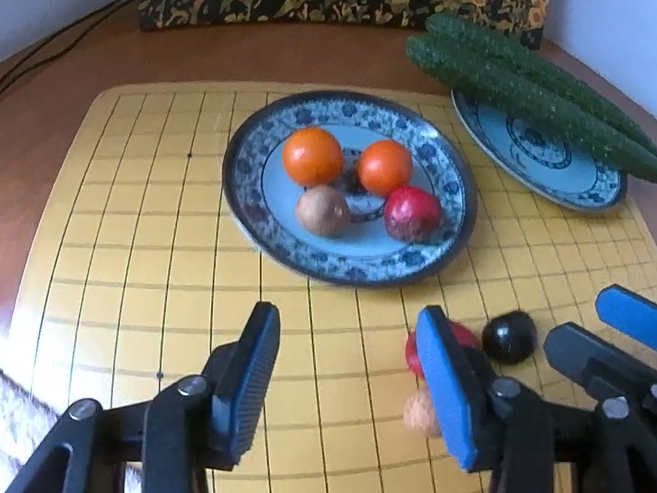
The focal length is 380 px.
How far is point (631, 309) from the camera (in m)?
0.129
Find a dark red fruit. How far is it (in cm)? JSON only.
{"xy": [413, 214], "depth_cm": 18.5}
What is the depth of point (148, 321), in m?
0.158
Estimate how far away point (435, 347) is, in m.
0.095
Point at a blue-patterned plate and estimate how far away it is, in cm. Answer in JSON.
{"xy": [262, 226], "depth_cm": 19.0}
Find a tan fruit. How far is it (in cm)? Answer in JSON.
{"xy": [419, 416], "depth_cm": 13.7}
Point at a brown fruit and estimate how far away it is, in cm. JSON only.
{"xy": [323, 211], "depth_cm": 18.1}
